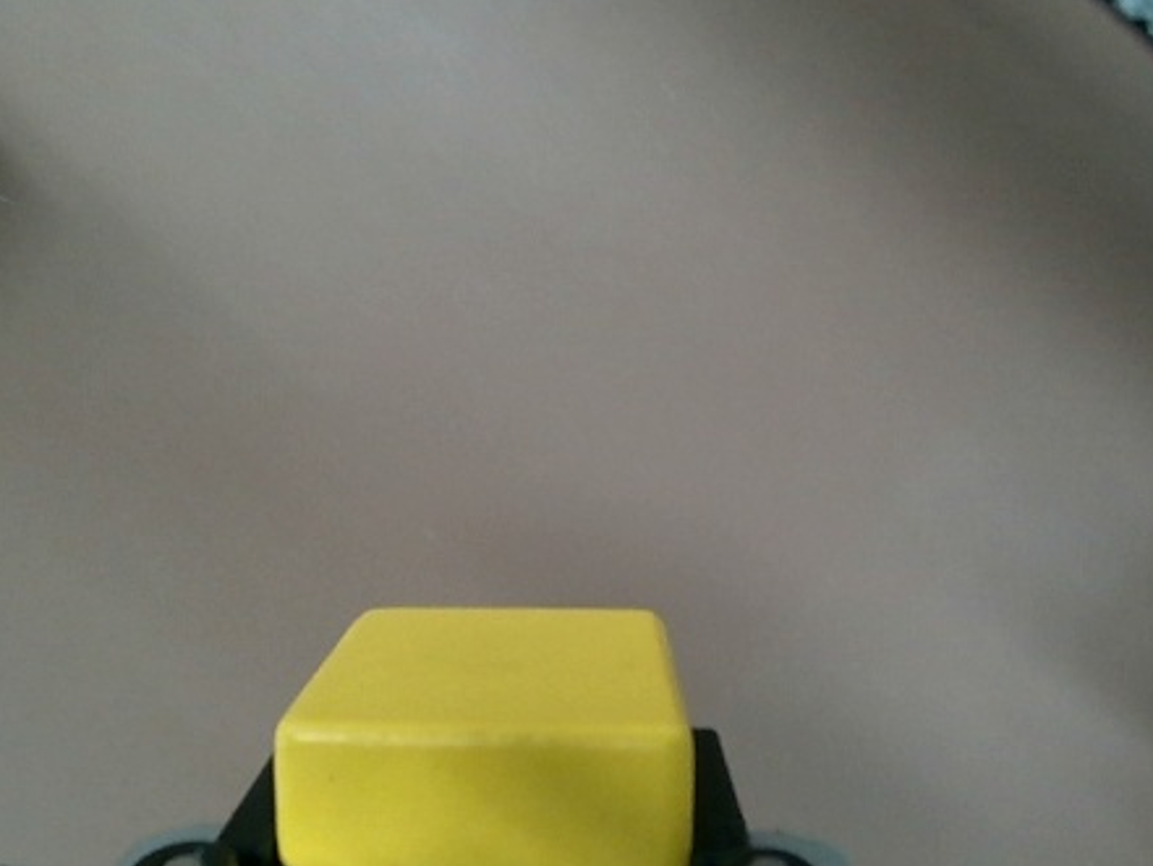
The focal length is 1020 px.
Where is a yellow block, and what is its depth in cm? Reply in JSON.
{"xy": [484, 765], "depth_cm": 12.5}
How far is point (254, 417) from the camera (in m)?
0.52
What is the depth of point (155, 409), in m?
0.52
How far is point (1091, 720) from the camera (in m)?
0.53
